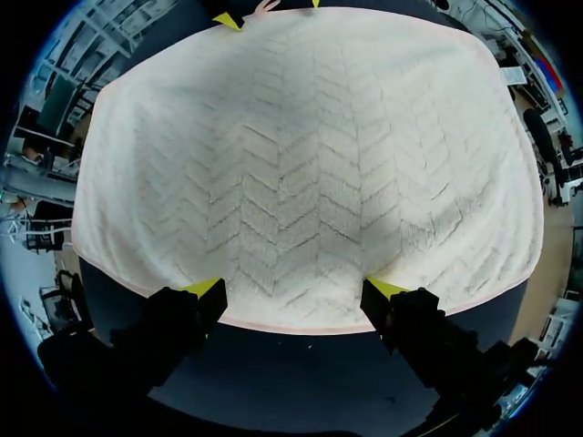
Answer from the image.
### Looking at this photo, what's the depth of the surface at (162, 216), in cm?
13.5 centimeters

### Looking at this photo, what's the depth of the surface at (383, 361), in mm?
108 millimeters

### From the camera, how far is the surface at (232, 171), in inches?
5.1 inches

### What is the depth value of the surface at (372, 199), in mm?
115 millimeters

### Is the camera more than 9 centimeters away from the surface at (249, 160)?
Yes

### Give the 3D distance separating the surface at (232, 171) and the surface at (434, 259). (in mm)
153 millimeters

